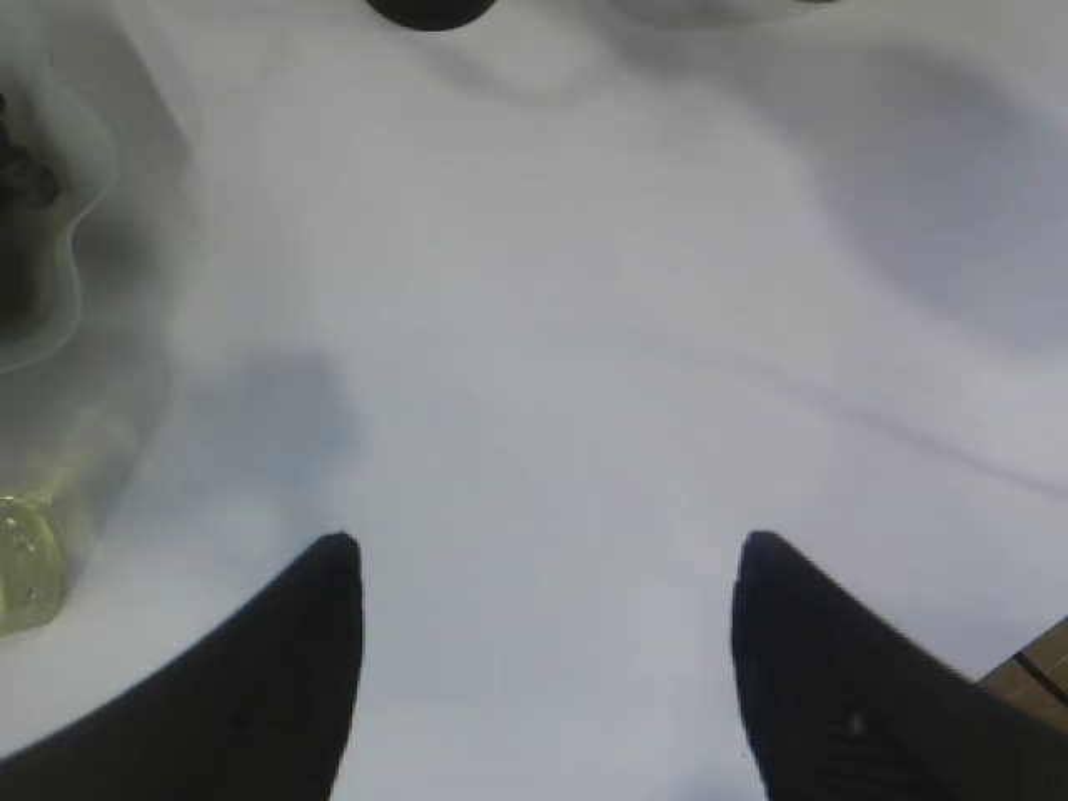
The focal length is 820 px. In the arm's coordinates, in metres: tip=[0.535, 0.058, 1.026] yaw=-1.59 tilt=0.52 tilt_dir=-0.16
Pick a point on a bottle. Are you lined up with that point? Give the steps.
Bottle: pixel (25, 576)
Going straight down, the gripper lands at: (496, 525)
Offset right in the picture ≈ -0.187 m
Offset up in the picture ≈ -0.020 m
Picture right, in the arm's axes = (cos(yaw), sin(yaw)) = (cos(-1.59), sin(-1.59)) = (-0.019, -1.000)
Picture up, in the arm's axes = (-sin(yaw), cos(yaw)) = (1.000, -0.019)
Move = offset right × picture right + offset up × picture up = -0.187 × (-0.019, -1.000) + (-0.020) × (1.000, -0.019) = (-0.016, 0.187) m
Goal = tip + move = (0.535, 0.058) + (-0.016, 0.187) = (0.519, 0.245) m
Distance to move = √((-0.016)² + 0.187²) = 0.188 m
Lined up (within 0.02 m)? 0.188 ≥ 0.02, so no
